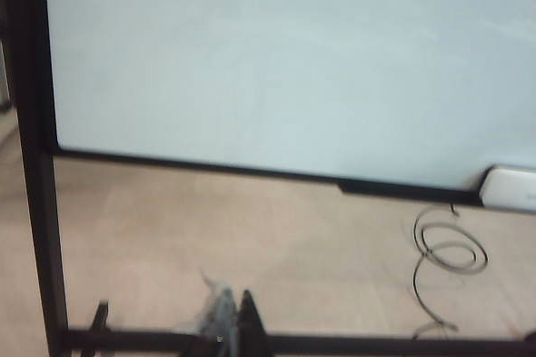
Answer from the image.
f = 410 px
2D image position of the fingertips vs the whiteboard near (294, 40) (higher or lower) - Lower.
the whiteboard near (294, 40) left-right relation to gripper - Right.
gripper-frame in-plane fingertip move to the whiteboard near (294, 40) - 0.029 m to the right and 0.055 m down.
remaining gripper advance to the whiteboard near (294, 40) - 0.423 m.
